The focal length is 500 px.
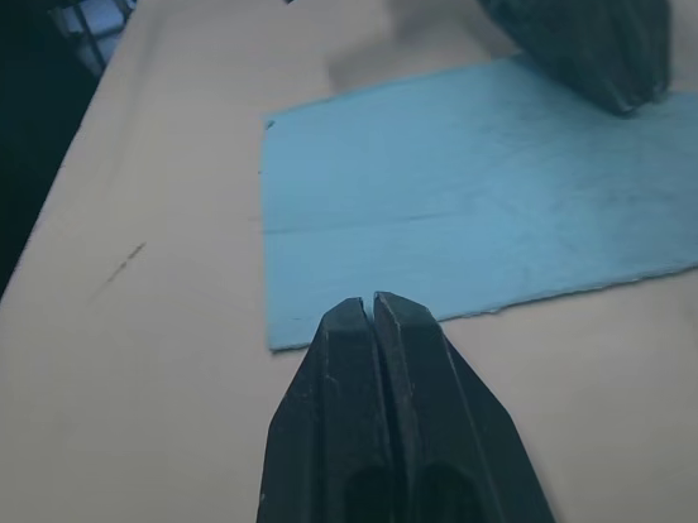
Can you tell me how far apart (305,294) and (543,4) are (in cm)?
8.8

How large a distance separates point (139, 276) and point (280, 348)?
0.170 feet

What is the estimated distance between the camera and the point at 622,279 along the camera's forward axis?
0.336 ft

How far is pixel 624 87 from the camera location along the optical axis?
0.122 m

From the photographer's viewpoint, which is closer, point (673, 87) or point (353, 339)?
point (353, 339)

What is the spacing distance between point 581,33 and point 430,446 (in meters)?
0.104

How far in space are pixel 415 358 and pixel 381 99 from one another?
10.8 centimetres

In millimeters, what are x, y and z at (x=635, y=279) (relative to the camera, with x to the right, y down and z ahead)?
(58, 4, 102)

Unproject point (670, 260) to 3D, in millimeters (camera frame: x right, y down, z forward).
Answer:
(66, 0, 102)

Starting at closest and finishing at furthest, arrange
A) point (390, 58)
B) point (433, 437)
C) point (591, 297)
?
point (433, 437) < point (591, 297) < point (390, 58)

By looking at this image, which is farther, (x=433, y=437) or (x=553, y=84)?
(x=553, y=84)

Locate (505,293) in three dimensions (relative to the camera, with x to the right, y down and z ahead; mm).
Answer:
(33, 7, 106)

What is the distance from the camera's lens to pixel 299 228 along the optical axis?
0.429 ft

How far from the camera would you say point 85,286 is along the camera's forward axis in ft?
0.456

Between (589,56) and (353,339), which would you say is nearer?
(353,339)

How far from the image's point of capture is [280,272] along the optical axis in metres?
0.124

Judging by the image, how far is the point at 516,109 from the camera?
137 mm

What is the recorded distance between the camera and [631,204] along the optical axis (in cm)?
11.1

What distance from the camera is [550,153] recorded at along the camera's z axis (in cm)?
12.5

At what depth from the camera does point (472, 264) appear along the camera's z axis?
0.366ft

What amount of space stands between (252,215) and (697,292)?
0.106 metres

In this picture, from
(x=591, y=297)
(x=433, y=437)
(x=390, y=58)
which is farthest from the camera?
(x=390, y=58)

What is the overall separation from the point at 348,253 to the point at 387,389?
5.6 cm
